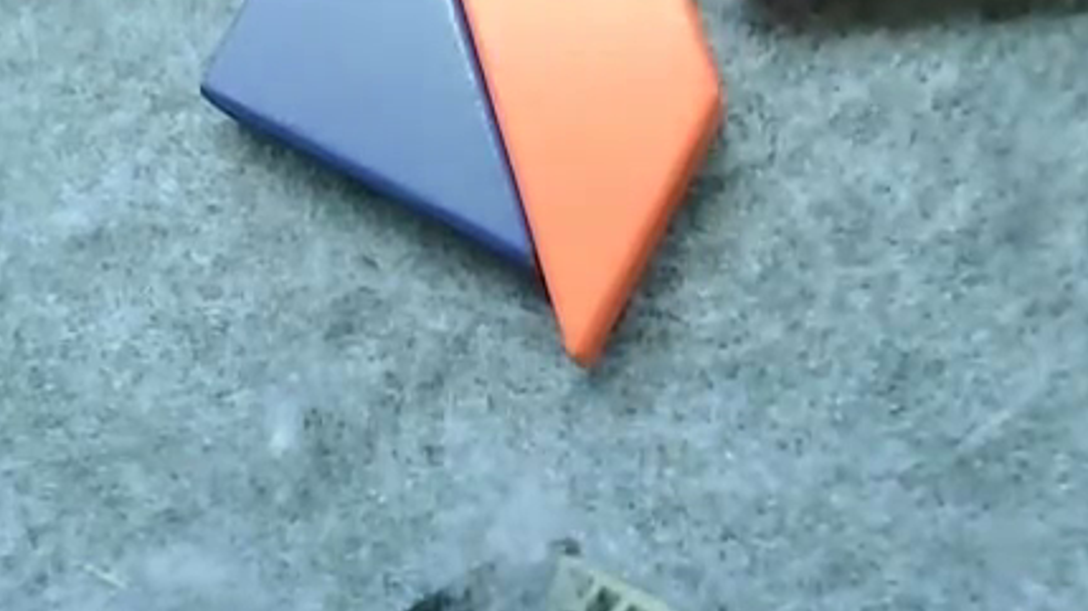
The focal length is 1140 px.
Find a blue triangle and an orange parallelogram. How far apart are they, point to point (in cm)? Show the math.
Blue triangle: at (346, 59), depth ≈ 13.7 cm
Orange parallelogram: at (582, 16), depth ≈ 13.2 cm
Offset in the image plane ≈ 2.8 cm
Depth offset = 13.7 - 13.2 = 0.5 cm
Total distance = sqrt(offset in the image plane^2 + depth offset^2) = sqrt(2.8^2 + 0.5^2) = 2.8 cm
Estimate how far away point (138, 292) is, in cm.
14.9
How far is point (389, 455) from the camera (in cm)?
14.2
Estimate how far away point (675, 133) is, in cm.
13.0
